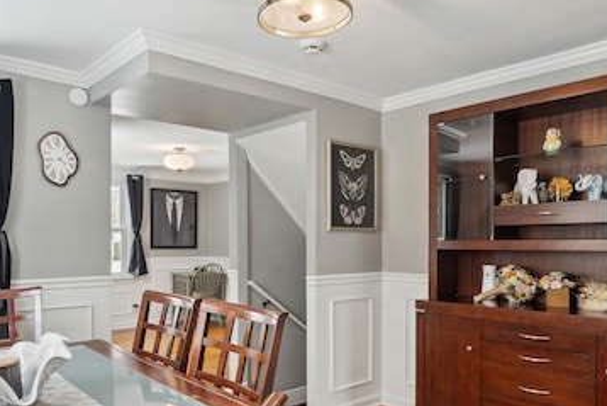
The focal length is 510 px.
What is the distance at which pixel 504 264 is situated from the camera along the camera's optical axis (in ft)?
10.6

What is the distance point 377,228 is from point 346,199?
1.27 ft

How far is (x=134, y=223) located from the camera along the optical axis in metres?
7.29

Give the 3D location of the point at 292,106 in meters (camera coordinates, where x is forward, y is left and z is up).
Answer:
(3.47, 0.08, 0.63)

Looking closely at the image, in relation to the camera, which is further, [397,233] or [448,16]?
[397,233]

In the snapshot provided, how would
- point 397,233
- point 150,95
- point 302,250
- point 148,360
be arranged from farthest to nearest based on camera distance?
point 302,250 > point 397,233 > point 150,95 > point 148,360

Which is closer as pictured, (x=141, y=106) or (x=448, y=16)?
(x=448, y=16)

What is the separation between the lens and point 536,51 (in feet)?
10.1

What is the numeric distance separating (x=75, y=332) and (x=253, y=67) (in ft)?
6.57

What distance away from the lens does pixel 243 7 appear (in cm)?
247

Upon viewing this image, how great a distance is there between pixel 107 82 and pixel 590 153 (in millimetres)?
2831

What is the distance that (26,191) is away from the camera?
3.11 m

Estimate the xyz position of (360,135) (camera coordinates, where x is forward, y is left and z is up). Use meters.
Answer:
(3.88, -0.42, 0.49)

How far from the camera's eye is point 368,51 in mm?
3032

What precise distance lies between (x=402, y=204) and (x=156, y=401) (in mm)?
2716

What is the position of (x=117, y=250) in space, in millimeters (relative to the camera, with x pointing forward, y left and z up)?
(7270, 2666, -694)

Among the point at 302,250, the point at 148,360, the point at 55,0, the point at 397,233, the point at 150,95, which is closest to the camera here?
the point at 148,360

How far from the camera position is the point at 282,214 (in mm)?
4392

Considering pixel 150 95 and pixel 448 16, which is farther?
pixel 150 95

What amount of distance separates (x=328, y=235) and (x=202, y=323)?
180 cm

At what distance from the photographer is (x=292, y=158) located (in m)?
4.03

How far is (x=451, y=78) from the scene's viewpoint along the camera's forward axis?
3.56 m

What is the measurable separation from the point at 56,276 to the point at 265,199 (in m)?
1.73
